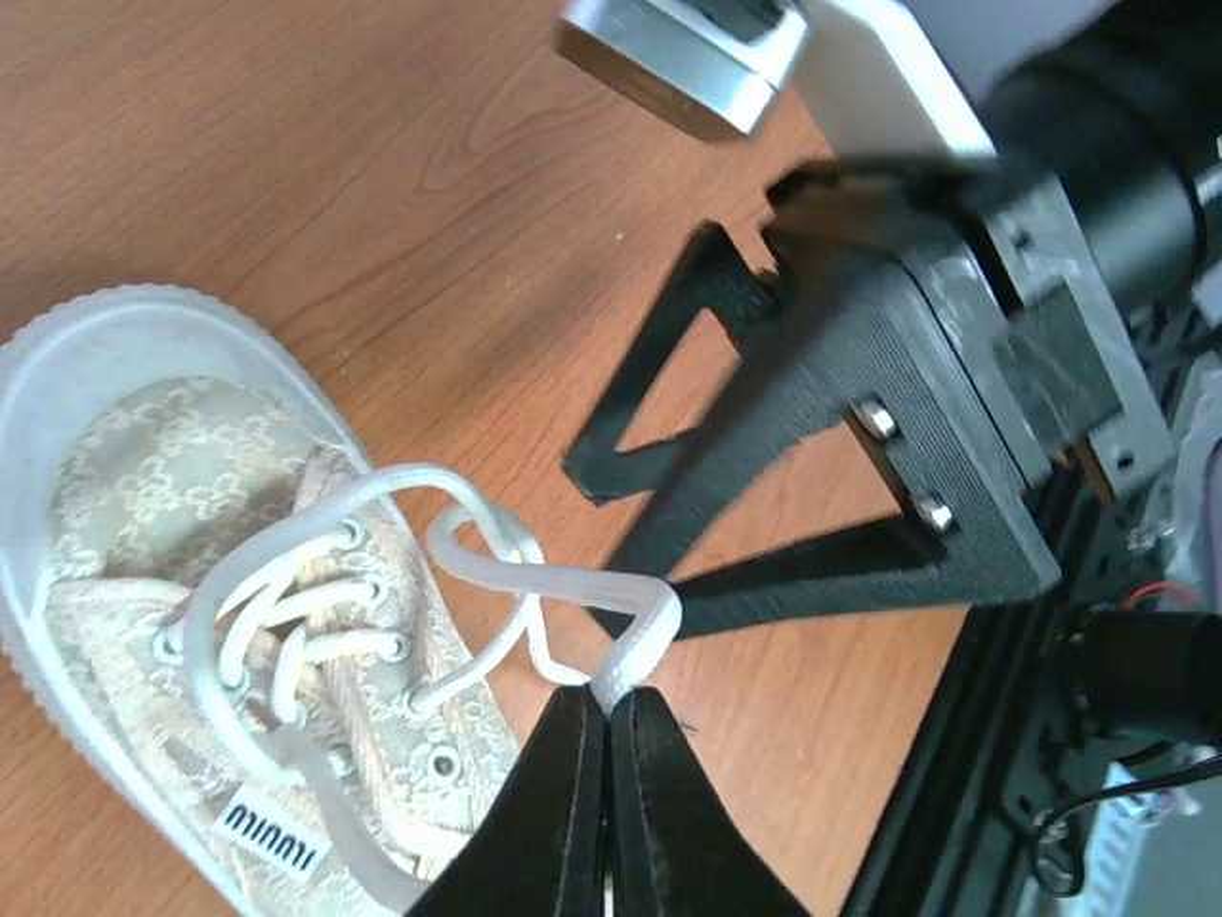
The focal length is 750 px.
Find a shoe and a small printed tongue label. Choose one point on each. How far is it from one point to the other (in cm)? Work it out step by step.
Shoe: pixel (226, 621), depth: about 17.6 cm
Small printed tongue label: pixel (252, 822), depth: about 16.7 cm
Difference across the image: about 4.5 cm
Depth difference = 17.6 - 16.7 = 0.9 cm
Distance = sqrt(difference across the image^2 + depth difference^2) = sqrt(4.5^2 + 0.9^2) = 4.6 cm
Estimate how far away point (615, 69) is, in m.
0.13
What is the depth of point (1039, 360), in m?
0.12
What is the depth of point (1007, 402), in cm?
11.6
